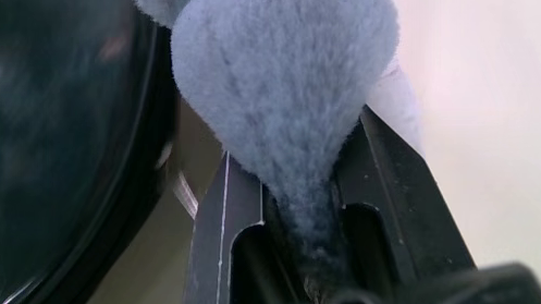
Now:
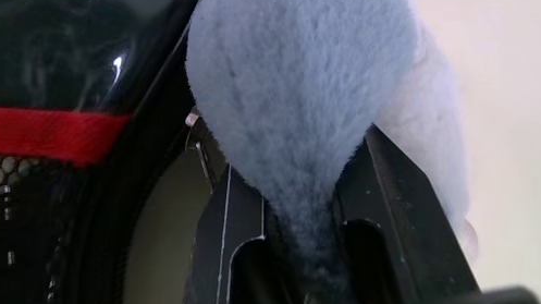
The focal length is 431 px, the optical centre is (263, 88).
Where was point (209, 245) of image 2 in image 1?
on the gripper
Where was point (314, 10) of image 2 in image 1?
moved
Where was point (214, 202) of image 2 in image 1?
on the gripper
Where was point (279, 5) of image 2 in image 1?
moved
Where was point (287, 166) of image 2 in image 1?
moved
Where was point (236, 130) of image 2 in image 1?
moved
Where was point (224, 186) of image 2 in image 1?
on the gripper
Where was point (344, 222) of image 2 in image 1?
on the gripper
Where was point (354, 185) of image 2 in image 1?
on the gripper
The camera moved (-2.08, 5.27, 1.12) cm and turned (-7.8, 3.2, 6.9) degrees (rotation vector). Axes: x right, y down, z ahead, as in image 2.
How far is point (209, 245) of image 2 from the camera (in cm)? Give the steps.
Match in image 1: it moves with the camera, so can't triangulate
Estimated depth ≈ 6.1 cm
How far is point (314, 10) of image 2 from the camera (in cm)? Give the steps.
Match in image 1: it moved, so can't triangulate
Estimated depth ≈ 6.5 cm
